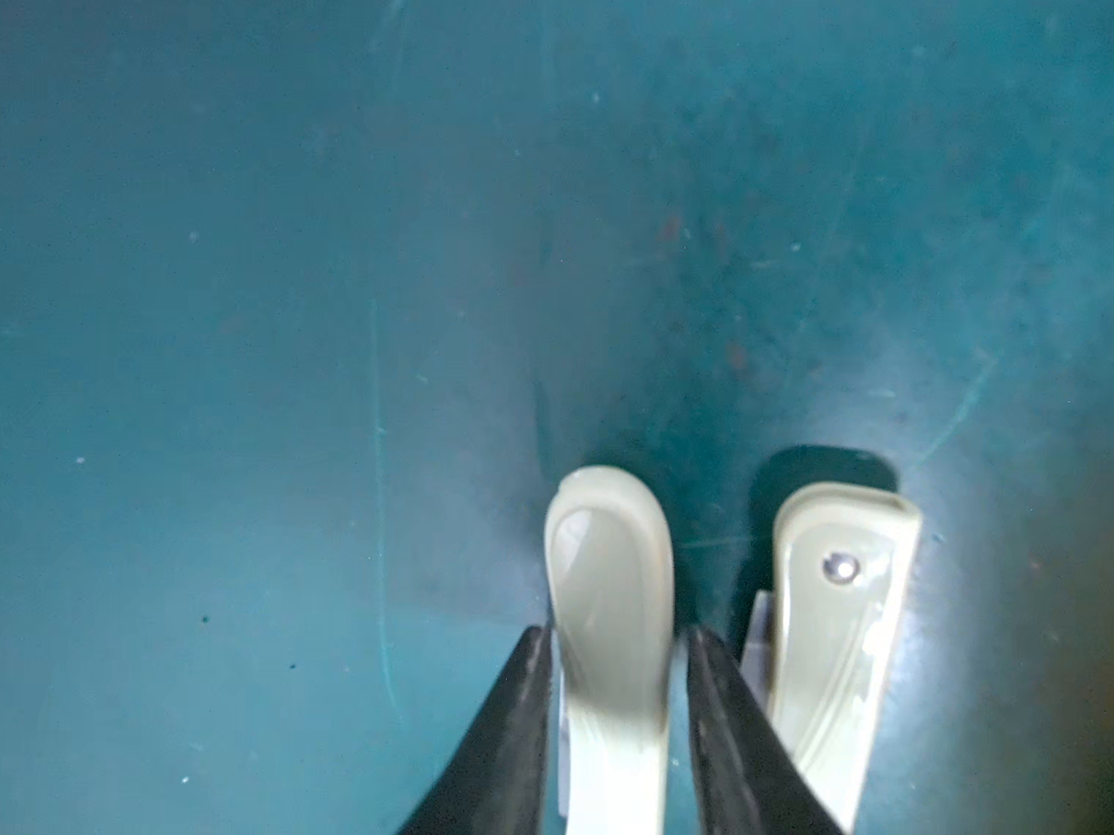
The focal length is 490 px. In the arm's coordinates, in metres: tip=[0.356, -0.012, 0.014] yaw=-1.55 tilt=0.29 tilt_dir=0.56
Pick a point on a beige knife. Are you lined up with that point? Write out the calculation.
Beige knife: at (614, 583)
Going straight down, the gripper lands at: (625, 663)
Gap right in the image ~ -0.001 m
Gap up in the image ~ 0.021 m
Image right, in the arm's axes = (cos(yaw), sin(yaw)) = (cos(-1.55), sin(-1.55)) = (0.021, -1.000)
Image up, in the arm's axes = (-sin(yaw), cos(yaw)) = (1.000, 0.021)
Move = gap right * image right + gap up * image up = -0.001 * (0.021, -1.000) + 0.021 * (1.000, 0.021) = (0.021, 0.001) m
Goal = tip + move = (0.356, -0.012) + (0.021, 0.001) = (0.377, -0.011) m
Length of the move = sqrt(0.021**2 + 0.001**2) = 0.021 m
Lined up (within 0.02 m)? 0.021 >= 0.02, so no
